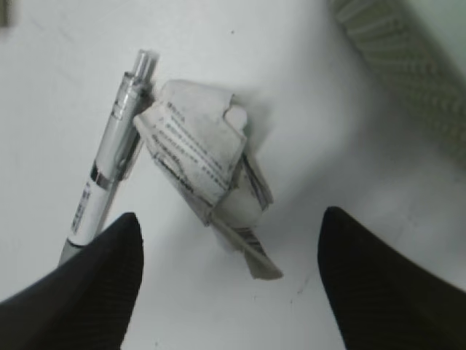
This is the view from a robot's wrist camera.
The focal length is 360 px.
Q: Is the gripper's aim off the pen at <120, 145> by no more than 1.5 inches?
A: No
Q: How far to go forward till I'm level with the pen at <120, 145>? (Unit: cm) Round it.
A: 5 centimeters
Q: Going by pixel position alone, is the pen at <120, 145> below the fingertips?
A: No
